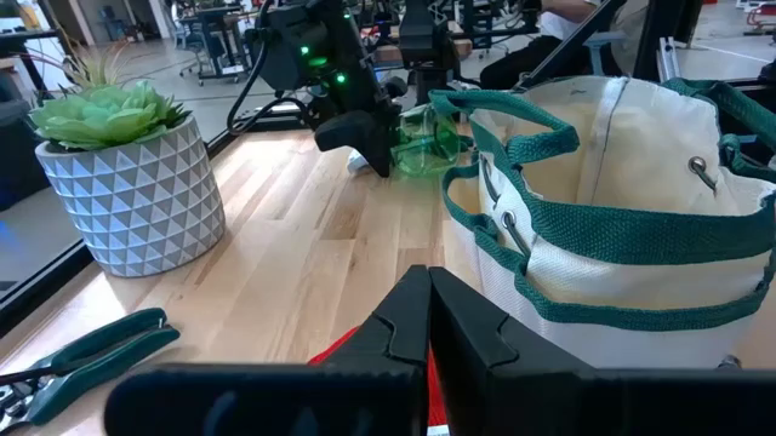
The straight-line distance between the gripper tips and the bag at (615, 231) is 8 centimeters.
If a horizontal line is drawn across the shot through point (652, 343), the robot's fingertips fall above it.
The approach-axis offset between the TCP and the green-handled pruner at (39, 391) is 11 centimeters.
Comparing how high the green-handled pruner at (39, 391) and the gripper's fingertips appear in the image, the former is lower.
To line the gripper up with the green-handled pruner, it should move 25 centimeters to the left and 14 centimeters down.
